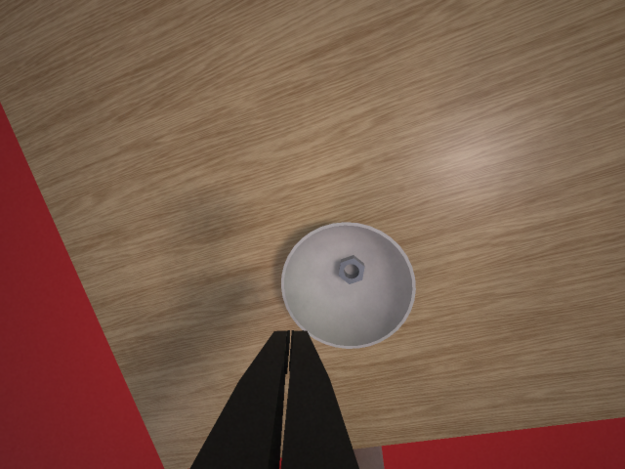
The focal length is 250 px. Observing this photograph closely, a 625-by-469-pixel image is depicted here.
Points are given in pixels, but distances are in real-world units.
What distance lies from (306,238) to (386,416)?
25.2cm

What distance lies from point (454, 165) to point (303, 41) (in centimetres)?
19.5

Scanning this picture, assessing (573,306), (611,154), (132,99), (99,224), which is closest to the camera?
(611,154)

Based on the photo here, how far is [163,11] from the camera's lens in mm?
264

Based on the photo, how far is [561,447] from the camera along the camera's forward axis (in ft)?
3.453

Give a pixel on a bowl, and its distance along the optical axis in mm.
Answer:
(340, 301), 290 mm

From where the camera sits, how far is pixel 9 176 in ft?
3.888

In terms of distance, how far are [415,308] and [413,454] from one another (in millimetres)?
1315

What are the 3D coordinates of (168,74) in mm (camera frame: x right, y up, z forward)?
(-157, 174, 275)

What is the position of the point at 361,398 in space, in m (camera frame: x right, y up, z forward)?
(0.061, -0.203, 0.313)

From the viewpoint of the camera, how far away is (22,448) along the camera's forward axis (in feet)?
4.953

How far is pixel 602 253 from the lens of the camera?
0.816ft

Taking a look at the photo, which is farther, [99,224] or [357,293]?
[99,224]

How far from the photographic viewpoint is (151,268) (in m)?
0.321

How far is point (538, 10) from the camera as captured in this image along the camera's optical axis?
222 mm

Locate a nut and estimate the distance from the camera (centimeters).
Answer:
[352,277], 27.5 centimeters

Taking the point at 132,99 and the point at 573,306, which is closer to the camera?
the point at 573,306

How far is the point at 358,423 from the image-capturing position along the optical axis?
1.051 feet

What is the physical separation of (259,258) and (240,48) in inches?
8.81
